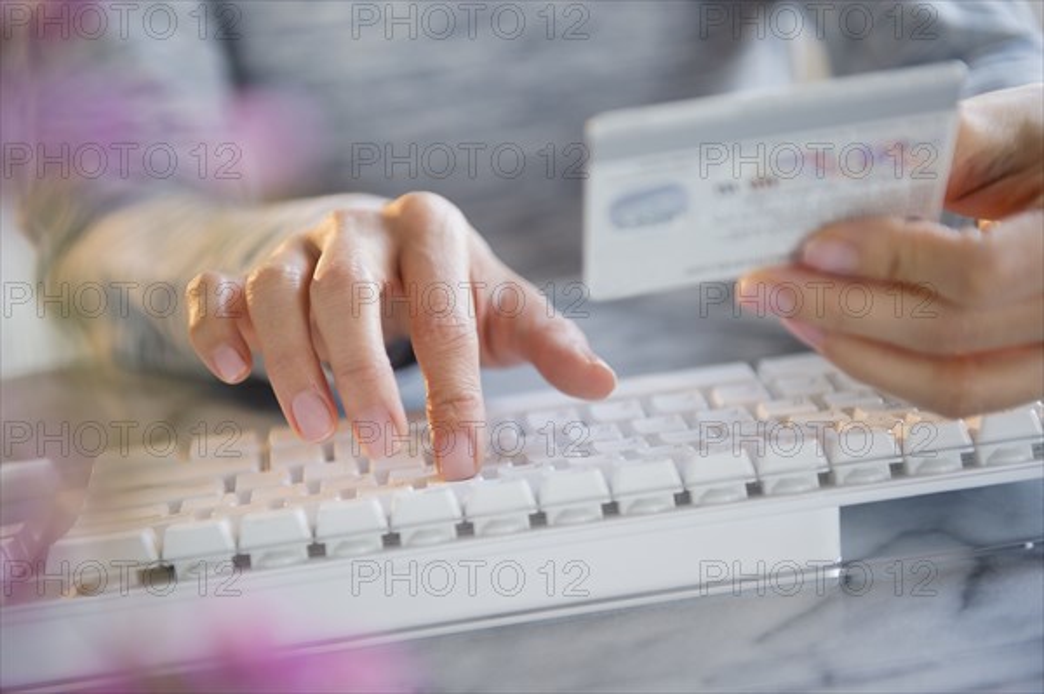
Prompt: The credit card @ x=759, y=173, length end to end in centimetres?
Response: Approximately 8.5 cm

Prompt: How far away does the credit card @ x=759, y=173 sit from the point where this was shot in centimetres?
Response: Approximately 36.2 cm

